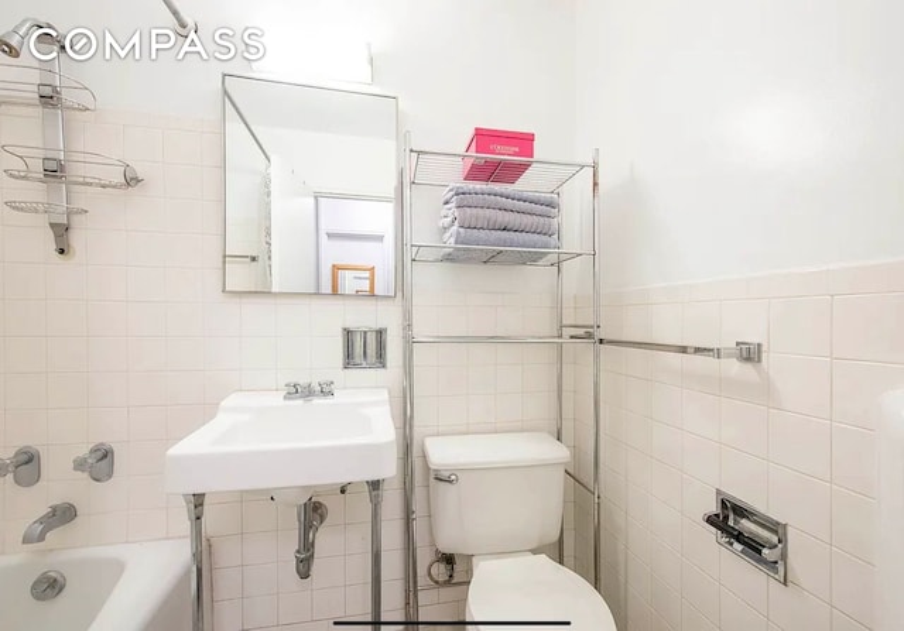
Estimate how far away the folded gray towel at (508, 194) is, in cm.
121.6
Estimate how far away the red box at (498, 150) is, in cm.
126.5
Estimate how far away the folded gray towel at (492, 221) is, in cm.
120.3
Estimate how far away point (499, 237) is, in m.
1.21
